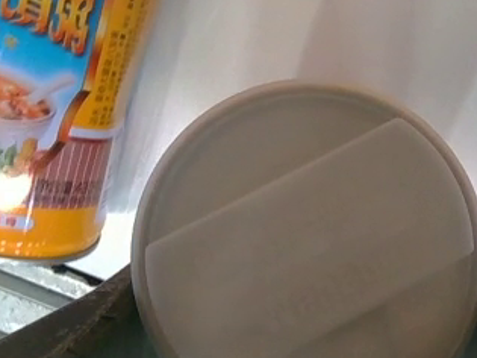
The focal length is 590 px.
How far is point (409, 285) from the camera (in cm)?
10.8
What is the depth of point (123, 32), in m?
0.19
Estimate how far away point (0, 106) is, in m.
0.18
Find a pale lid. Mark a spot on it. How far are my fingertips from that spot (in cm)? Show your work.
Where the fingertips would meet: pixel (310, 256), depth ≈ 14.9 cm
Pale lid: pixel (311, 257), depth ≈ 10.7 cm
Forward = object depth − fingertip depth = 10.7 − 14.9 = -4.2 cm
Right of the fingertips ≈ 0.1 cm
Down from the fingertips ≈ -0.5 cm
Straight-line distance = √(forward² + right² + down²) = √((-4.2)² + 0.1² + (-0.5)²) = 4.2 cm
